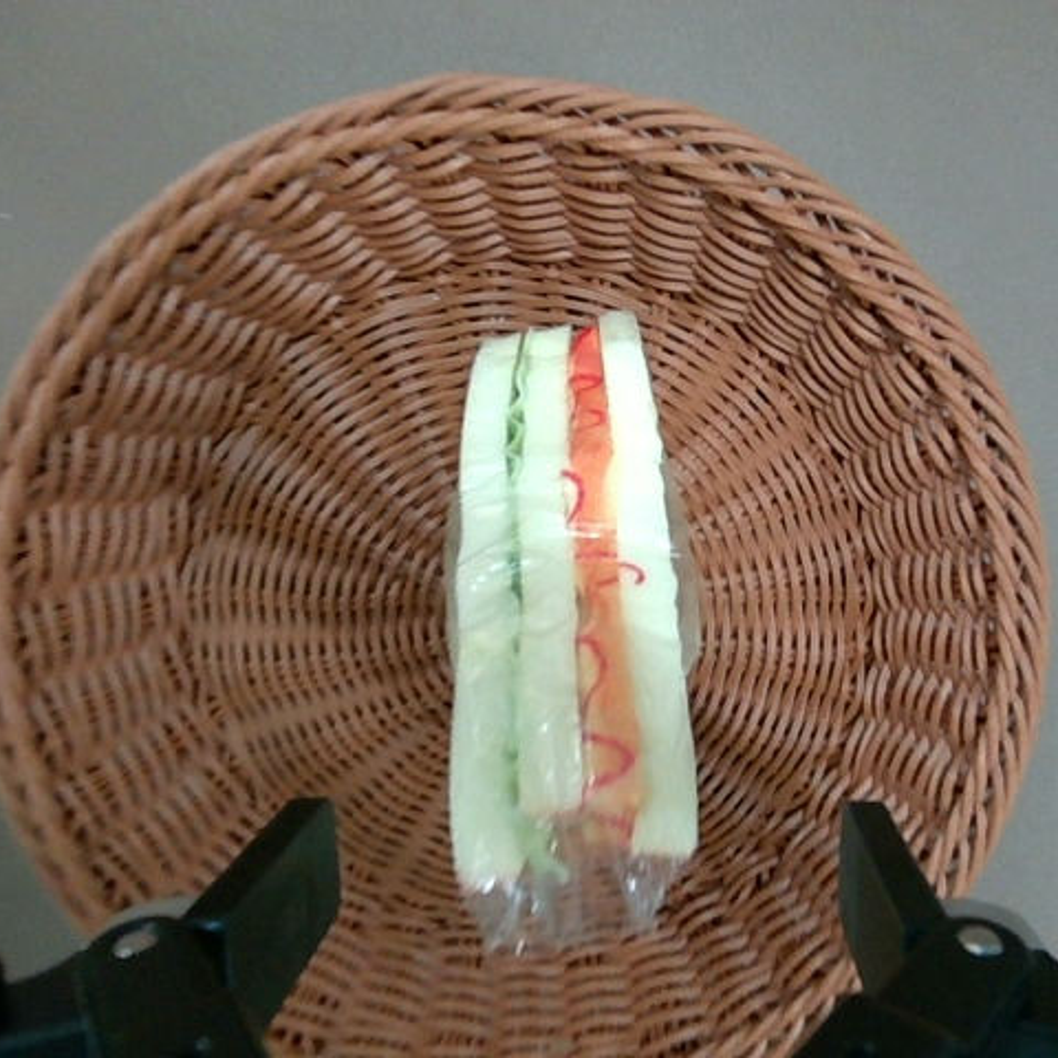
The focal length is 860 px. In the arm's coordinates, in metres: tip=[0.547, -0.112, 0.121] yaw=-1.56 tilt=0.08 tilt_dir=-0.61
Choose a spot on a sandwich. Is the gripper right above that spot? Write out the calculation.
Sandwich: at (571, 618)
Where the gripper would land: (595, 811)
Offset right in the picture: about -0.006 m
Offset up in the picture: about 0.033 m
Picture right, in the arm's axes = (cos(yaw), sin(yaw)) = (cos(-1.56), sin(-1.56)) = (0.011, -1.000)
Picture up, in the arm's axes = (-sin(yaw), cos(yaw)) = (1.000, 0.011)
Move = offset right * picture right + offset up * picture up = -0.006 * (0.011, -1.000) + 0.033 * (1.000, 0.011) = (0.033, 0.006) m
Goal = tip + move = (0.547, -0.112) + (0.033, 0.006) = (0.580, -0.106) m
Length of the move = sqrt(0.033^2 + 0.006^2) = 0.034 m
Lined up (within 0.02 m)? 0.034 >= 0.02, so no
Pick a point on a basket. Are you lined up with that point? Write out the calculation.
Basket: at (873, 552)
Where the gripper would land: (595, 811)
Offset right in the picture: about 0.086 m
Offset up in the picture: about 0.037 m
Picture right, in the arm's axes = (cos(yaw), sin(yaw)) = (cos(-1.56), sin(-1.56)) = (0.011, -1.000)
Picture up, in the arm's axes = (-sin(yaw), cos(yaw)) = (1.000, 0.011)
Move = offset right * picture right + offset up * picture up = 0.086 * (0.011, -1.000) + 0.037 * (1.000, 0.011) = (0.038, -0.086) m
Goal = tip + move = (0.547, -0.112) + (0.038, -0.086) = (0.585, -0.198) m
Length of the move = sqrt(0.038^2 + (-0.086)^2) = 0.094 m
Lined up (within 0.02 m)? 0.094 >= 0.02, so no
